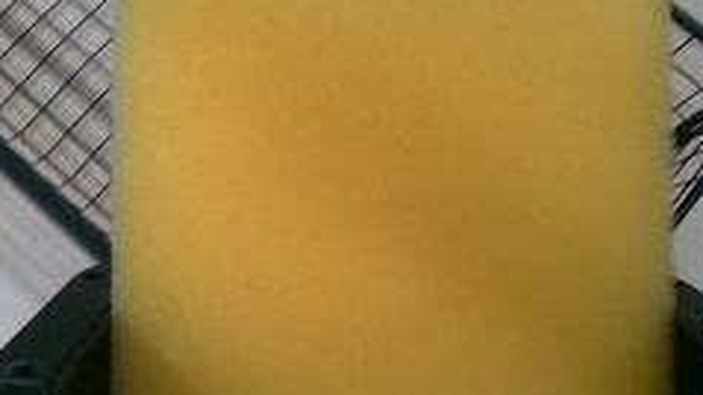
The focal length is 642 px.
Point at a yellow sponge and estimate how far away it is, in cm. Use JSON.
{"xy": [392, 278], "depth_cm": 7.5}
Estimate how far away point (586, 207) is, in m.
0.075
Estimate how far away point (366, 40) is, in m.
0.075
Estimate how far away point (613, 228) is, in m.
0.075
